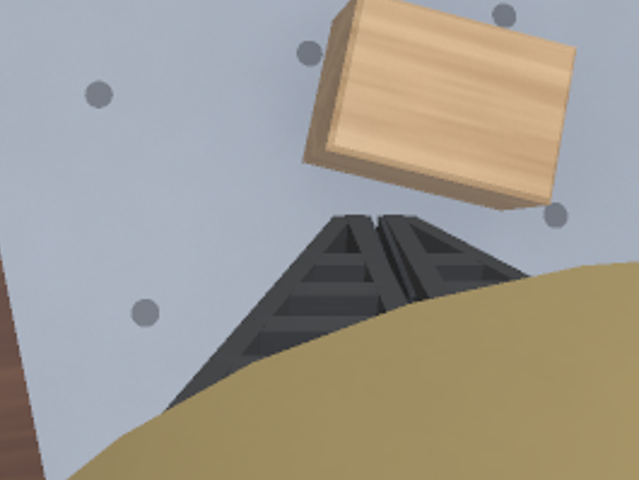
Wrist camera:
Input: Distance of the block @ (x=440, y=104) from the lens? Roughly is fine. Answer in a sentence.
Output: Along the camera's viewing axis, the block @ (x=440, y=104) is 18 cm out.
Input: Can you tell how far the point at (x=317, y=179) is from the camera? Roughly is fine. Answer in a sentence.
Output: Relative to the camera, the point at (x=317, y=179) sits at a depth of 20 cm.
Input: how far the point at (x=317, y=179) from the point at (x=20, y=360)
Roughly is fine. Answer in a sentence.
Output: A straight line from the point at (x=317, y=179) to the point at (x=20, y=360) would be 8 cm long.
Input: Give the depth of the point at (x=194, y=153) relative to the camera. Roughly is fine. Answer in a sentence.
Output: Relative to the camera, the point at (x=194, y=153) sits at a depth of 19 cm.
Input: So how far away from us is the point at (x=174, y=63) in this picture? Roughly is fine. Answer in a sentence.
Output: The depth of the point at (x=174, y=63) is 19 cm.
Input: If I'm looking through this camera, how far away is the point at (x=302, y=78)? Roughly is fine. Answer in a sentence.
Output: In this image, the depth of the point at (x=302, y=78) is roughly 20 cm.
